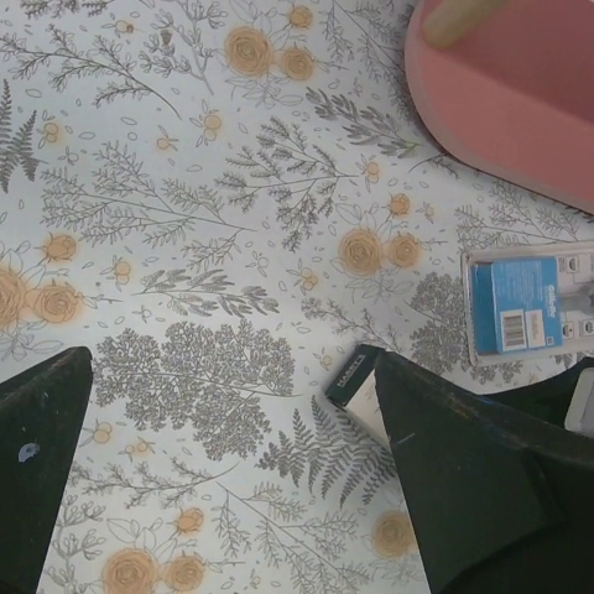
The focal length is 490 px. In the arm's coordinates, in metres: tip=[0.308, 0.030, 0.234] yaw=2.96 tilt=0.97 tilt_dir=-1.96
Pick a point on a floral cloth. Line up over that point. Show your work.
Floral cloth: at (201, 191)
Where the gripper would land: (152, 342)
Offset right in the image ≈ 0.035 m
Offset up in the image ≈ 0.114 m
Image right, in the arm's axes = (cos(yaw), sin(yaw)) = (cos(2.96), sin(2.96)) = (-0.984, 0.181)
Image up, in the arm's axes = (-sin(yaw), cos(yaw)) = (-0.181, -0.984)
Move = offset right × image right + offset up × image up = 0.035 × (-0.984, 0.181) + 0.114 × (-0.181, -0.984) = (-0.055, -0.106) m
Goal = tip + move = (0.308, 0.030) + (-0.055, -0.106) = (0.253, -0.076) m
Length of the move = √((-0.055)² + (-0.106)²) = 0.119 m
Lined up already (within 0.02 m)? 0.119 ≥ 0.02, so no
